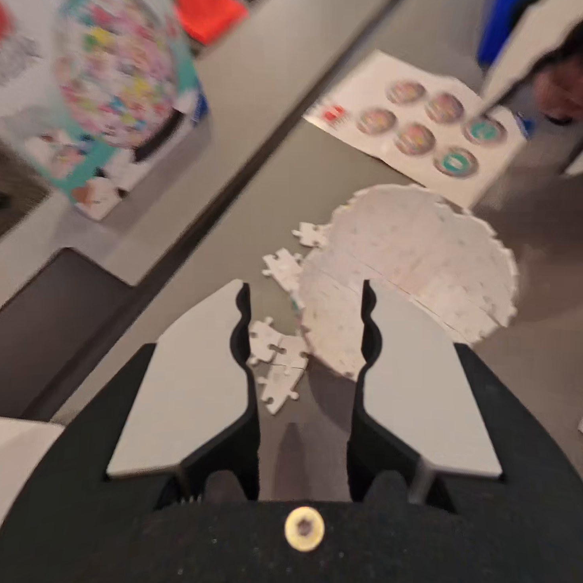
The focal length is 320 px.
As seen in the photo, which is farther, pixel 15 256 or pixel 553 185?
pixel 15 256

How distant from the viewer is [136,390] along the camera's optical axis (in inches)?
3.06

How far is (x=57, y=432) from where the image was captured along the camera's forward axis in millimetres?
253

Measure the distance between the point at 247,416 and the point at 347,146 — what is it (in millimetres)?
347

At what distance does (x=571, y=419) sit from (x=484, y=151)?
266mm

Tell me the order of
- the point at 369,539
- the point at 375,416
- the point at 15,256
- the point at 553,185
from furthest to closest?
the point at 15,256, the point at 553,185, the point at 375,416, the point at 369,539

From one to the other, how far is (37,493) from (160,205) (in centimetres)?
32.4

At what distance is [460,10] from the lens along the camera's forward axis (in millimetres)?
437

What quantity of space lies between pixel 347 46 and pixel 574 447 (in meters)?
0.49

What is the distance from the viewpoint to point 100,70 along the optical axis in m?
0.28

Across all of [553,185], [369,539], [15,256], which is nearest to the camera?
[369,539]

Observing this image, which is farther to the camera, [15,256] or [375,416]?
[15,256]

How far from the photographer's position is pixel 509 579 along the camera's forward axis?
0.04 meters

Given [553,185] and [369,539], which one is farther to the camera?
[553,185]

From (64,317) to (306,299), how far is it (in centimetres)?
23.1

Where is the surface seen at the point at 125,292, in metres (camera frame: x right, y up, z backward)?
(-0.152, -0.003, -0.305)

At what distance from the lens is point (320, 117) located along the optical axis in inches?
14.84

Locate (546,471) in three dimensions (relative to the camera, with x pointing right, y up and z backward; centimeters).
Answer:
(4.8, -3.4, -5.6)

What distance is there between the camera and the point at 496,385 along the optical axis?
0.245ft

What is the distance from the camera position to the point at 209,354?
0.09 meters

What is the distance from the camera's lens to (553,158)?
1.053 ft

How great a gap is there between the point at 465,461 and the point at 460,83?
1.481 feet

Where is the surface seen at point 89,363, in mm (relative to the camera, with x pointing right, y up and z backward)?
(-169, -63, -279)
